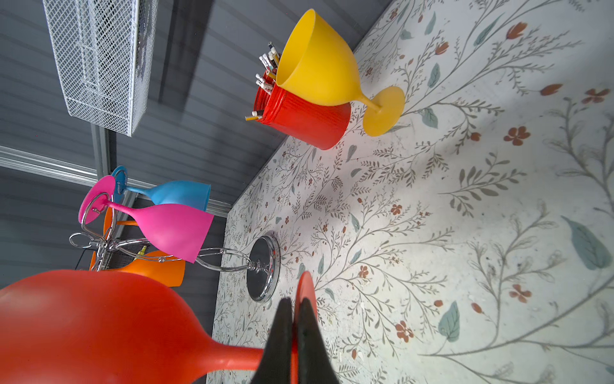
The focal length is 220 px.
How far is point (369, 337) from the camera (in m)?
0.261
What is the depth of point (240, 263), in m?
0.684
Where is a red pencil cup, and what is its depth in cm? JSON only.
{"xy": [314, 123], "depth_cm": 37.9}
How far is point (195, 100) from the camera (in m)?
0.569
